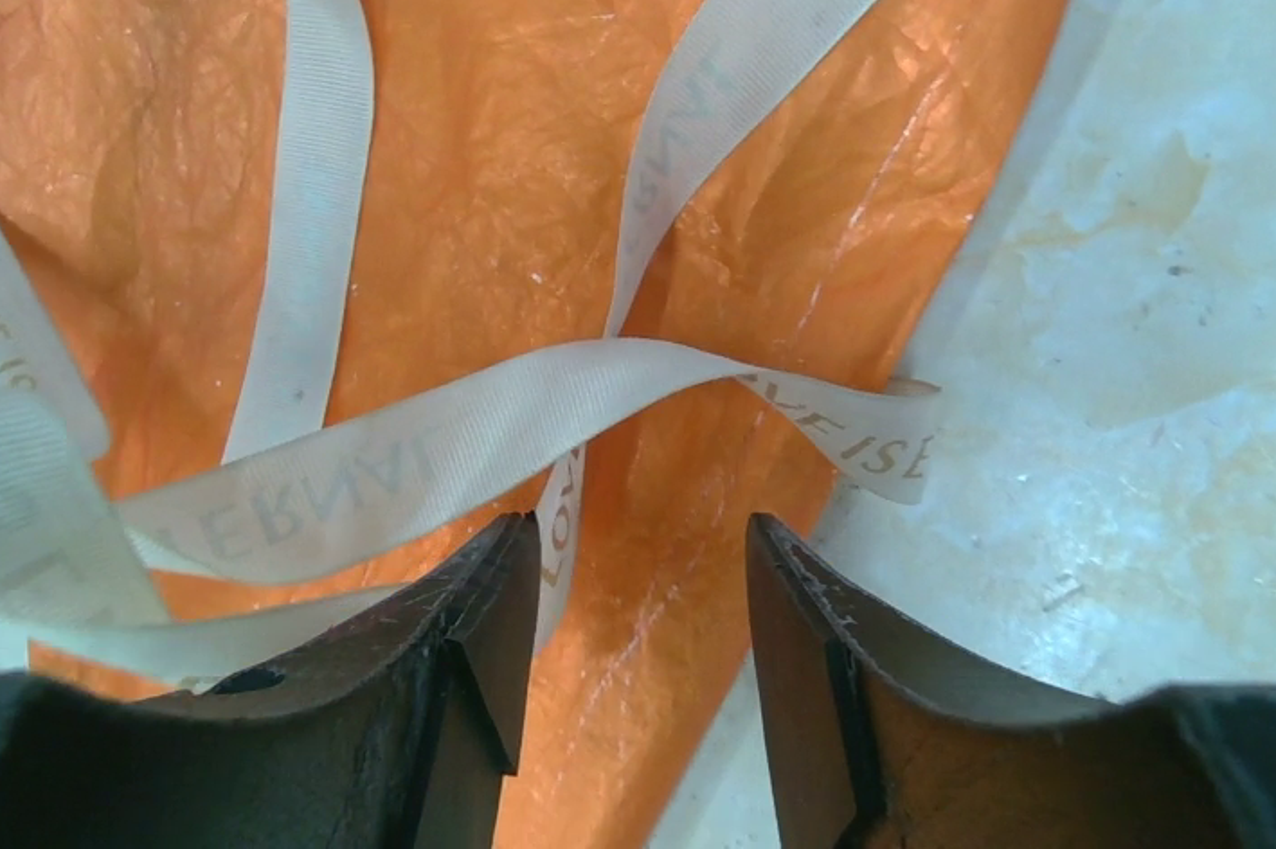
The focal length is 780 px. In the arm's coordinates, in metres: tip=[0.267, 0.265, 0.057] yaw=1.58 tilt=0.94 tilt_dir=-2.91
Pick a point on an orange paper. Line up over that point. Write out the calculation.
Orange paper: at (108, 85)
Spot straight below the gripper: (669, 520)
Gap right in the image ≈ -0.137 m
Gap up in the image ≈ 0.106 m
Image right, in the arm's axes = (cos(yaw), sin(yaw)) = (cos(1.58), sin(1.58)) = (-0.009, 1.000)
Image up, in the arm's axes = (-sin(yaw), cos(yaw)) = (-1.000, -0.009)
Move = gap right × image right + gap up × image up = -0.137 × (-0.009, 1.000) + 0.106 × (-1.000, -0.009) = (-0.105, -0.138) m
Goal = tip + move = (0.267, 0.265) + (-0.105, -0.138) = (0.162, 0.127) m
Distance to move = √((-0.105)² + (-0.138)²) = 0.173 m
Lined up before the move (within 0.02 m)? 0.173 ≥ 0.02, so no
